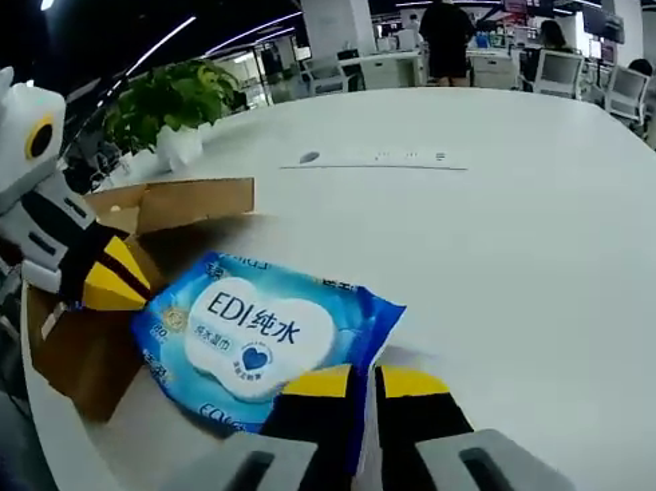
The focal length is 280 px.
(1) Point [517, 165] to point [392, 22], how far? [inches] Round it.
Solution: 257in
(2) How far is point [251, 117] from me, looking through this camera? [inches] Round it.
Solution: 39in
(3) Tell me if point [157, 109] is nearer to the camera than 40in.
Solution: Yep
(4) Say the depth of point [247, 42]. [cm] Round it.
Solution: 492cm
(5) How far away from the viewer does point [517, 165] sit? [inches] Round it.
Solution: 12in
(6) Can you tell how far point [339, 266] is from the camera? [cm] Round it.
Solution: 24cm
